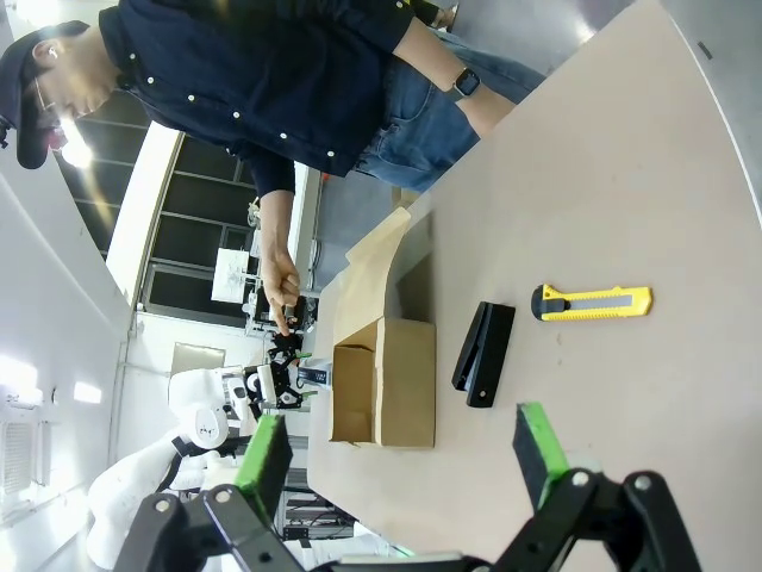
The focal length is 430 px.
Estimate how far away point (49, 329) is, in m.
2.702
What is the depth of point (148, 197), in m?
5.798
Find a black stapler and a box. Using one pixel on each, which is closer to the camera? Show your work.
Black stapler: pixel (485, 346), depth ≈ 46.6 cm
Box: pixel (385, 387), depth ≈ 57.6 cm
Depths: 46.6 < 57.6
Closer to the camera: black stapler
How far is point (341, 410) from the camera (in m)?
0.783
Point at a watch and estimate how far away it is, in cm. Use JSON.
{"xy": [467, 84], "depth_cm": 63.0}
